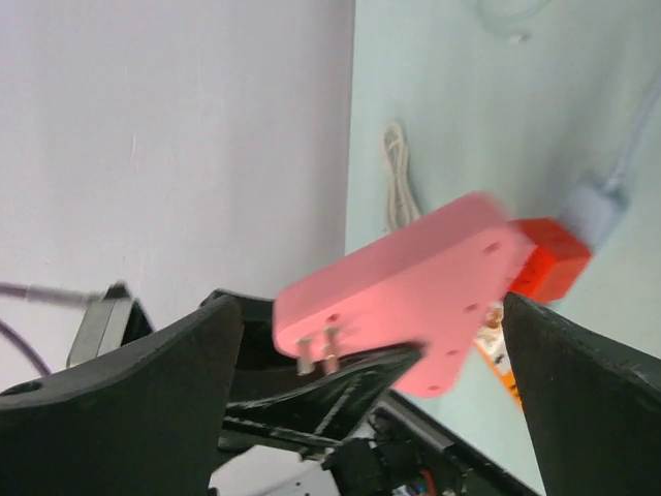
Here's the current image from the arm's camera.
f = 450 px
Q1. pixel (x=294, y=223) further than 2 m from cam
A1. No

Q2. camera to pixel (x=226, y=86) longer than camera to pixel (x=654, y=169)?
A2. Yes

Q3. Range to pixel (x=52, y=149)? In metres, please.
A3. 0.648 m

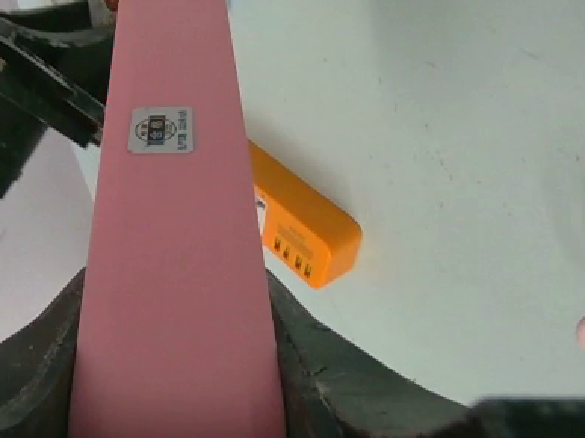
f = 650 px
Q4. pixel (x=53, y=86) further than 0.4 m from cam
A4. No

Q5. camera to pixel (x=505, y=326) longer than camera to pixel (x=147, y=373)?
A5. Yes

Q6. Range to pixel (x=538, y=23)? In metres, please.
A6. 0.304 m

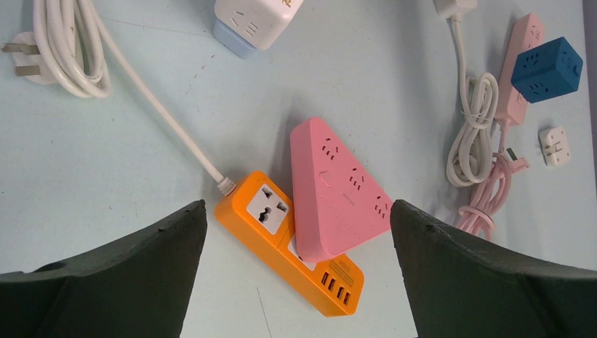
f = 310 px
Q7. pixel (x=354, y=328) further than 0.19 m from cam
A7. Yes

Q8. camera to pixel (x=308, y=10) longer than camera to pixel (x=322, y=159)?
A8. Yes

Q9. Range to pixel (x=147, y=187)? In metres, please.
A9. 0.263 m

